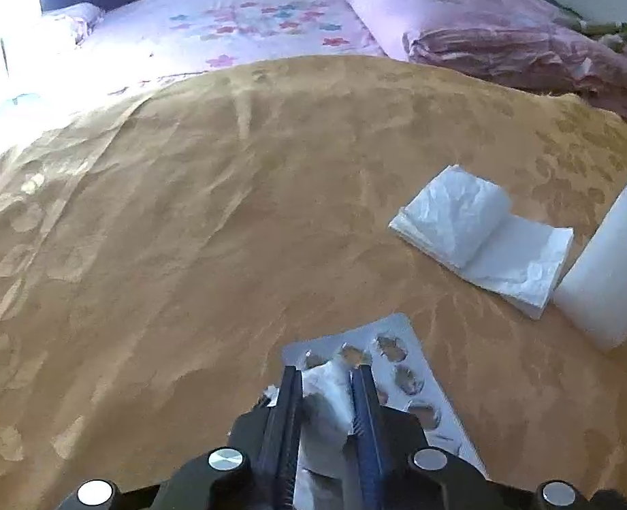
Roughly how far is the surface at x=135, y=259 from the surface at x=266, y=355 in the actual scene?
about 3.3 inches
How far apart are the surface at x=220, y=152 and the surface at x=621, y=304 in real space, point to point?
about 9.3 inches
the camera and the surface at x=6, y=199 more than 14 inches apart? True or false?
false
Compute the depth of the surface at x=266, y=355 in camera coordinates.
about 6.5 inches
Is the surface at x=220, y=152 at less than 5 inches from the camera? True or false?
false
How much is the distance from the surface at x=6, y=199 to the surface at x=436, y=30?
about 27.4 inches
Camera-wise, the surface at x=621, y=304 or the surface at x=485, y=259, which is closer?
the surface at x=621, y=304
